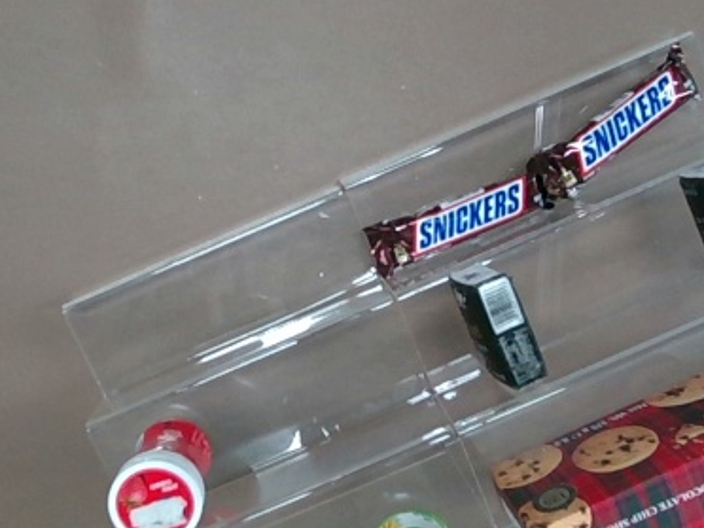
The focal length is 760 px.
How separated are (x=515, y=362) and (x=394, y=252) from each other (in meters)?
0.11

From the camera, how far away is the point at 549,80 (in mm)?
588

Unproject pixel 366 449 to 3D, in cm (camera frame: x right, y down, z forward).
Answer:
(1.1, 14.5, 58.0)

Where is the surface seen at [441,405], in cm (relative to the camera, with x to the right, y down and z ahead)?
(7.0, 11.2, 58.8)

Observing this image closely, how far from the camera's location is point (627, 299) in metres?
0.61

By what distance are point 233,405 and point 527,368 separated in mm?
244

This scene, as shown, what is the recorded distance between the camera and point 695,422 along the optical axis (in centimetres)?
40.4

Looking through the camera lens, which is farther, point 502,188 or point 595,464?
point 502,188

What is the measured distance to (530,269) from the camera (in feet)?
1.97

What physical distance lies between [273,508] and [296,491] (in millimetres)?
23

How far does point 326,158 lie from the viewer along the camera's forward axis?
1.884ft

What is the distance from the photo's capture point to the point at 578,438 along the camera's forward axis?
44.7cm

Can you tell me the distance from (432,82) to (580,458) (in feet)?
0.99

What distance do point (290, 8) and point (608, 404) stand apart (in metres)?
0.36

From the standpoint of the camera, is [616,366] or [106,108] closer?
[616,366]

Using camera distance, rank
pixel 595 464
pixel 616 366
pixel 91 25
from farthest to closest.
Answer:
1. pixel 91 25
2. pixel 616 366
3. pixel 595 464

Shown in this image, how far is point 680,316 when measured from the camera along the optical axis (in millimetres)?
601

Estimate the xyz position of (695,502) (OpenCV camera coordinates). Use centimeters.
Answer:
(17.2, 12.0, 37.9)

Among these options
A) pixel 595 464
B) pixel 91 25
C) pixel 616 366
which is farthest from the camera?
pixel 91 25

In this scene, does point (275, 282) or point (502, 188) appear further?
point (275, 282)

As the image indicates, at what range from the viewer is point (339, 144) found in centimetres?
57.5

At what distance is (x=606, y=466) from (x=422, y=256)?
0.18 metres

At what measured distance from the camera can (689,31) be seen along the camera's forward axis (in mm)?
594
